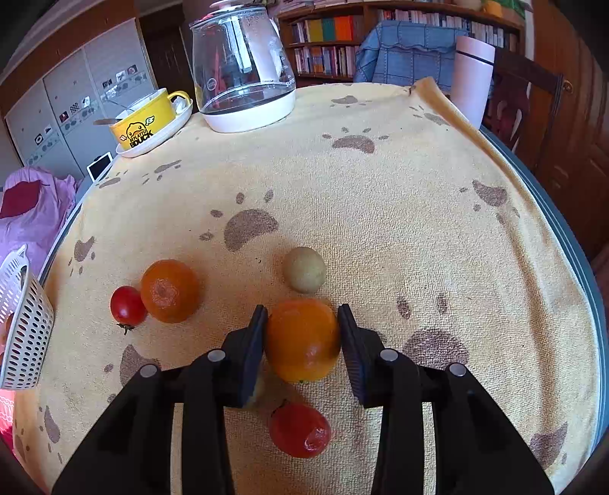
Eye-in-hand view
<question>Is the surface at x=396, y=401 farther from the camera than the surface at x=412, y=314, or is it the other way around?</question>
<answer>the surface at x=412, y=314</answer>
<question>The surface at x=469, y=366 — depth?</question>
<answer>roughly 9.8 cm</answer>
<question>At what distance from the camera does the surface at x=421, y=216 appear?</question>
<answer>roughly 16.6 cm</answer>
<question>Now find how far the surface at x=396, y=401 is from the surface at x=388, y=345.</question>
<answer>roughly 6.7 cm</answer>
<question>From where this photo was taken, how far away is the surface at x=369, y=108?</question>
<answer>roughly 28.8 cm</answer>
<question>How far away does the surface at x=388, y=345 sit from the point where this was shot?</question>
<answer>roughly 11.6 cm</answer>
